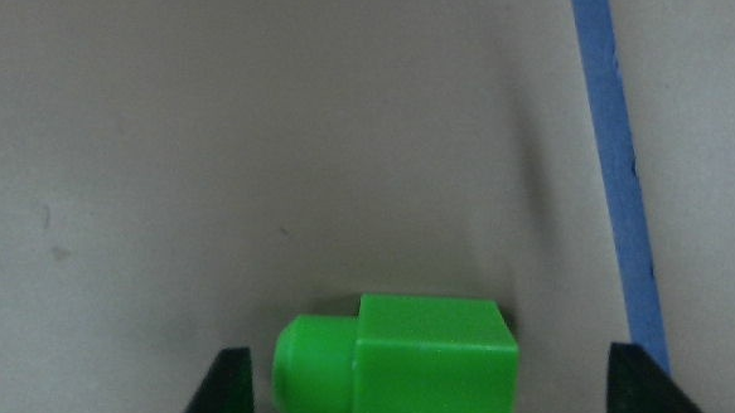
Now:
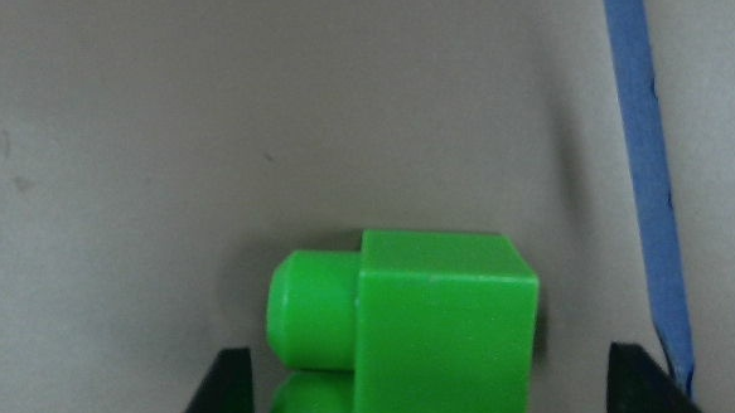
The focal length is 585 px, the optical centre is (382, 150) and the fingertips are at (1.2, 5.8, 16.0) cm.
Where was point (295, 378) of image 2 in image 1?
out of view
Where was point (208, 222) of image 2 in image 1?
[222, 286]
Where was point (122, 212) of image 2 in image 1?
[149, 279]
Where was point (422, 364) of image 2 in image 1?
out of view
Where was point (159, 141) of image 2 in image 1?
[181, 212]
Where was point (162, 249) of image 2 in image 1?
[181, 312]
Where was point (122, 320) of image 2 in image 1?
[146, 378]
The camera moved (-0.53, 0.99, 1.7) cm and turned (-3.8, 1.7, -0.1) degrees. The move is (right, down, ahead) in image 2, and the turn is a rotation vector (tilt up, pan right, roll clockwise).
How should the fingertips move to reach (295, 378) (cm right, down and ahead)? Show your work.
Same point in image 1: out of view, so can't triangulate
Estimated depth ~ 14.5 cm
Right of the camera = (x - centre x) * depth / focal length = (295 - 382) * 14.5 / 585 = -2.2 cm
Down from the camera = (y - centre y) * depth / focal length = (378 - 150) * 14.5 / 585 = 5.7 cm
Offset = (right, down, depth) - fingertips = (-2.2, 5.7, 14.5) - (1.2, 5.8, 16.0) = (-3.4, -0.1, -1.5) cm
Would closing now pinch that exact spot? maybe
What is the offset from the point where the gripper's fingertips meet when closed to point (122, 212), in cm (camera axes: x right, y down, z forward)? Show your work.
Same point in image 1: (149, 279)
Lens distortion: small
Without the rotation = (149, 279) rotated by (3.8, -1.7, 0.1) degrees = (131, 240)
Shift in y = 240 - 212 = 28 px
Pixels from centre = 240 - 150 = 90 px
Depth = (focal length * move down - pixels from centre * move ahead) / shift = (585 * 0.99 - 90 * 1.7) / 28 = (579.15 - 153) / 28 = 426.15 / 28 = 15.2 cm
Right of the camera = (x - centre x) * depth / focal length = (122 - 382) * 15.2 / 585 = -6.8 cm
Down from the camera = (y - centre y) * depth / focal length = (212 - 150) * 15.2 / 585 = 1.6 cm
Offset = (right, down, depth) - fingertips = (-6.8, 1.6, 15.2) - (1.2, 5.8, 16.0) = (-8.0, -4.2, -0.8) cm
Would closing now pinch that exact spot? no
